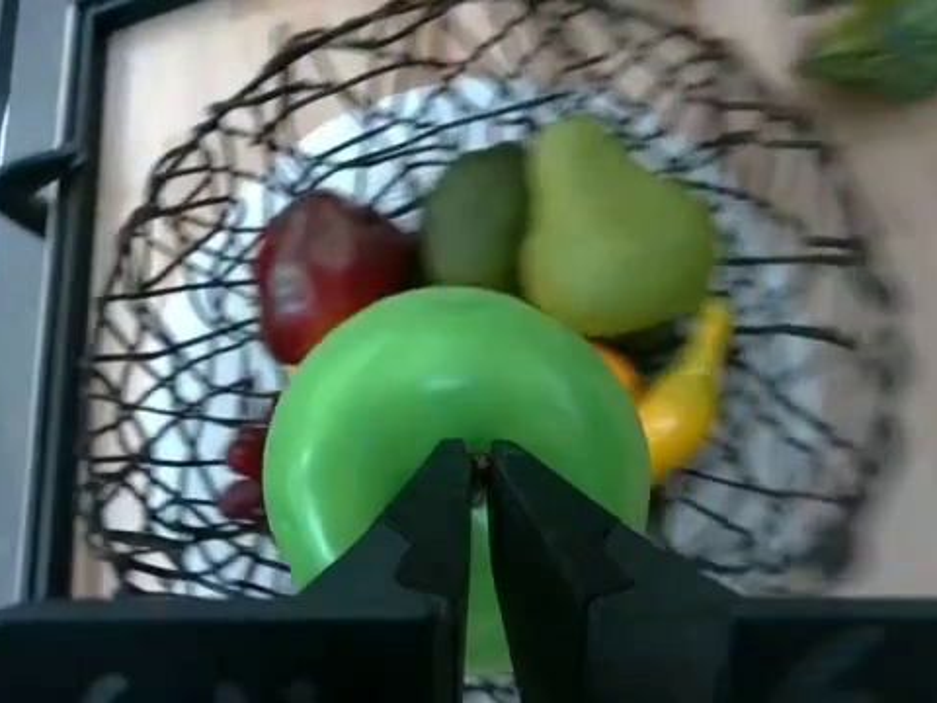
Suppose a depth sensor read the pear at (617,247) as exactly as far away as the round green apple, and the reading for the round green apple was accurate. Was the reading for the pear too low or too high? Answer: Too low.
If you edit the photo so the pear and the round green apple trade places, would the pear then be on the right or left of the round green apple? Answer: Left.
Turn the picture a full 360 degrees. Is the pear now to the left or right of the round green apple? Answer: Right.
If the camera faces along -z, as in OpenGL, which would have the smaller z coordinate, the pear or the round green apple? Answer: The pear.
